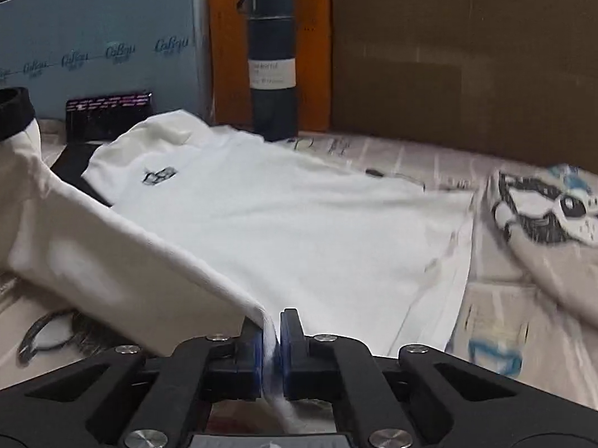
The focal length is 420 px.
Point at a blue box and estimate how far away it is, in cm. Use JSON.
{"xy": [86, 54], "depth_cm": 59.6}
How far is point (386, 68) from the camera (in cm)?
53.8
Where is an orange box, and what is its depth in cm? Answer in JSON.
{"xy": [228, 33], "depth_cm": 60.3}
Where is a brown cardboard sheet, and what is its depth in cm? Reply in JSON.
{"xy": [472, 49], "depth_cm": 46.6}
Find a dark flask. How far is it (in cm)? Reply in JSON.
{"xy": [273, 71], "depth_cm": 52.2}
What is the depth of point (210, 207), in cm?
36.1
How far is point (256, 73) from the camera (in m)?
0.532
